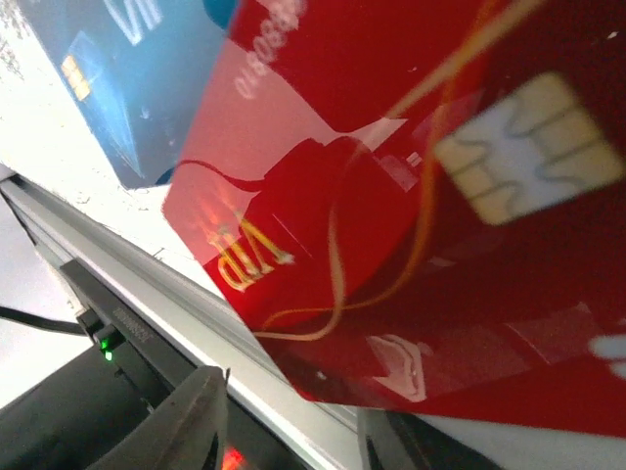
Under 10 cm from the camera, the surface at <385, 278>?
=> Yes.
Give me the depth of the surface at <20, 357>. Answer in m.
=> 0.431 m.
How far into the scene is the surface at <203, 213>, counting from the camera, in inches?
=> 3.0 in.
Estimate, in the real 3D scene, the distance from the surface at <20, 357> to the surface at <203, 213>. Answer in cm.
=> 48.1 cm.
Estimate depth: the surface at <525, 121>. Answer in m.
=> 0.031 m.
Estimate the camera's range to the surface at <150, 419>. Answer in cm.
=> 6.5 cm.
